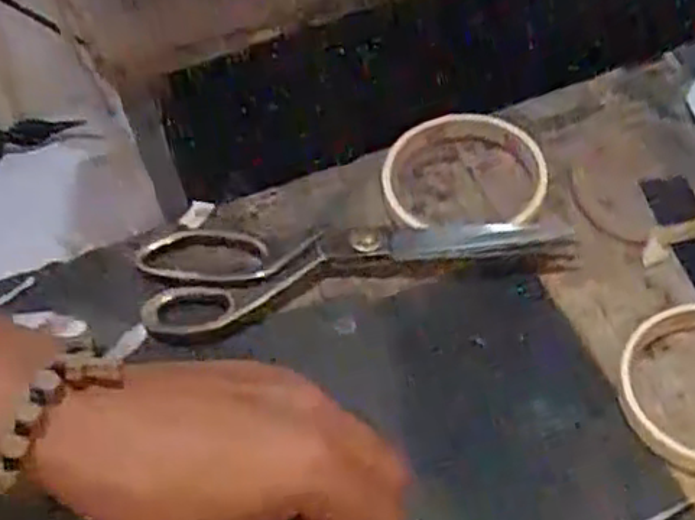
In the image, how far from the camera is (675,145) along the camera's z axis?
0.500m

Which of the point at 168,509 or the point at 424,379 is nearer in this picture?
the point at 168,509

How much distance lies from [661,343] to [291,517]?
0.721ft

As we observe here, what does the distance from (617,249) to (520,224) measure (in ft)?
0.171

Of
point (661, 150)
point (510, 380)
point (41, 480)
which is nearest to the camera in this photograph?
point (41, 480)

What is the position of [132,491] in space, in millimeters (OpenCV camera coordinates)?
(-71, 77, 287)

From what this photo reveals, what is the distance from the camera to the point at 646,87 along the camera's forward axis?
54.4 centimetres

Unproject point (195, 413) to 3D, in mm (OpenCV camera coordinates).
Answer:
(-52, 53, 297)

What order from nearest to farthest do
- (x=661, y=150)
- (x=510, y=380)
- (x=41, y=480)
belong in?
(x=41, y=480) → (x=510, y=380) → (x=661, y=150)

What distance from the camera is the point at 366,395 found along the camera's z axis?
1.422 feet

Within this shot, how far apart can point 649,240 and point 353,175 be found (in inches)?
6.48

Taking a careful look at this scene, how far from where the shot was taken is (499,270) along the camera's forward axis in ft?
1.518

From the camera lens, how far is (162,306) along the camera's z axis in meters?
0.462

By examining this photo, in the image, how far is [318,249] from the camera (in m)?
0.469

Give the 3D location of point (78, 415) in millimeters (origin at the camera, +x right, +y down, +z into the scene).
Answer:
(-88, 51, 285)

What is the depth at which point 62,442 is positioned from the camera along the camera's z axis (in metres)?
0.282

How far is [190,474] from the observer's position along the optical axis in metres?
0.293

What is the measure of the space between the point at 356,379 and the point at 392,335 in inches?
1.21

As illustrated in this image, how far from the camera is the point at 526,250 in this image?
0.465 m

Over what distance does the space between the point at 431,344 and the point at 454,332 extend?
0.013 m

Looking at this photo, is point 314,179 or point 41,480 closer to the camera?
point 41,480

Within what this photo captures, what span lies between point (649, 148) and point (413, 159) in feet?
0.433
